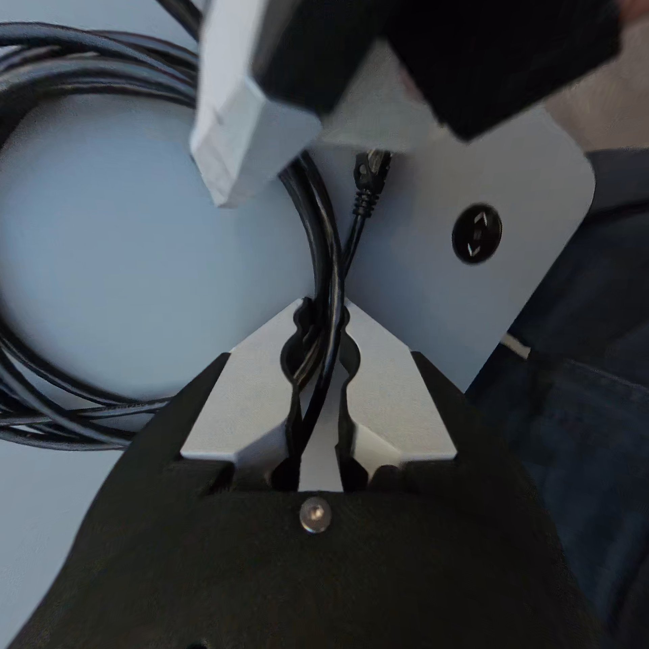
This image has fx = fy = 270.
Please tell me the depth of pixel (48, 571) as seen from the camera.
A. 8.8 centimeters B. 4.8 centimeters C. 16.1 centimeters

C. 16.1 centimeters

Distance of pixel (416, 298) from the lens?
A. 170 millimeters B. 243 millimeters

A. 170 millimeters

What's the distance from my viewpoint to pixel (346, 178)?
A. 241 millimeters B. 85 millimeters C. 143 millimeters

C. 143 millimeters

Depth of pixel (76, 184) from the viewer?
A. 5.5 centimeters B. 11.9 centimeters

B. 11.9 centimeters

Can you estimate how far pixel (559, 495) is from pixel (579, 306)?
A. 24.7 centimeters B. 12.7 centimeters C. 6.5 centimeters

B. 12.7 centimeters

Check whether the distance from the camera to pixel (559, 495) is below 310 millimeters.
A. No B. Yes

B. Yes

